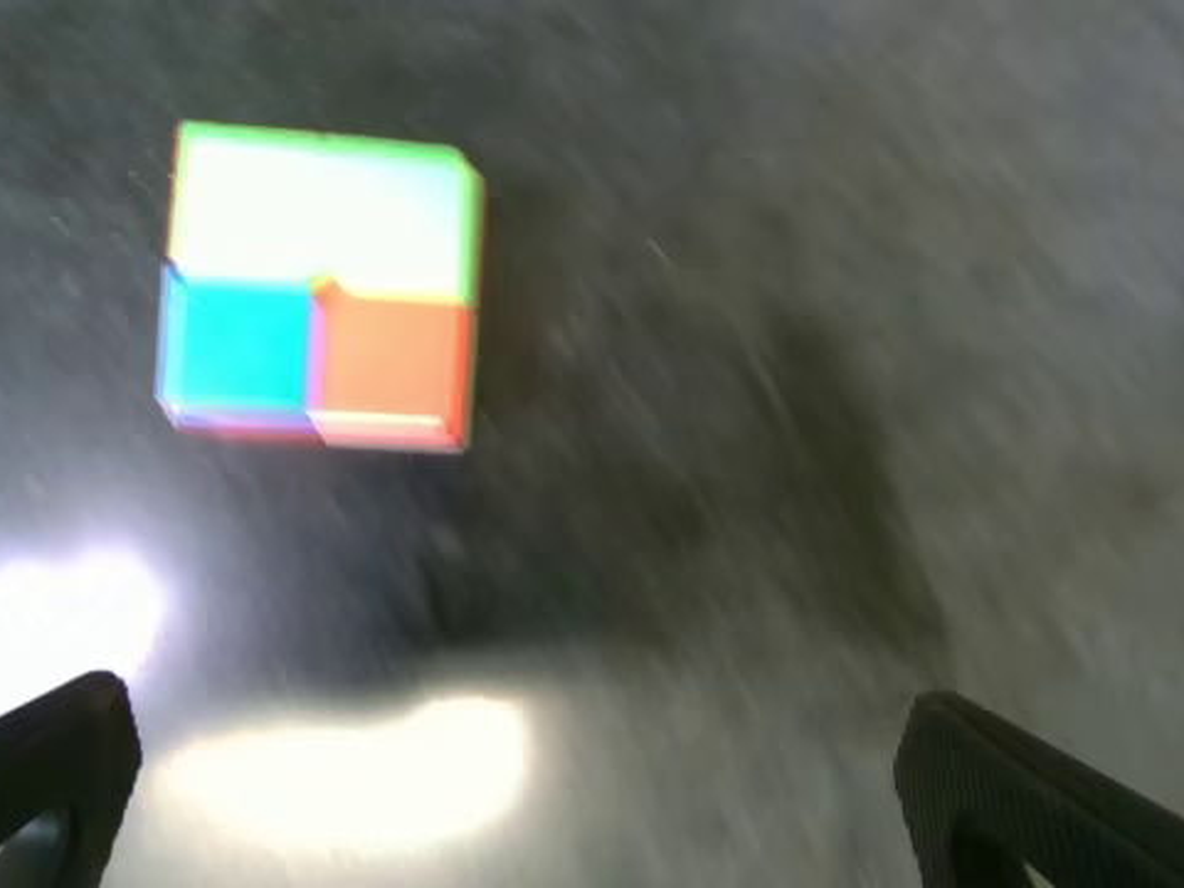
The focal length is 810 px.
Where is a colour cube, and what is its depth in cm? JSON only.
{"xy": [321, 245], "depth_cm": 13.8}
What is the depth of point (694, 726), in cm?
19.5
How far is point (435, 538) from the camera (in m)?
0.189
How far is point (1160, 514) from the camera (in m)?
0.215
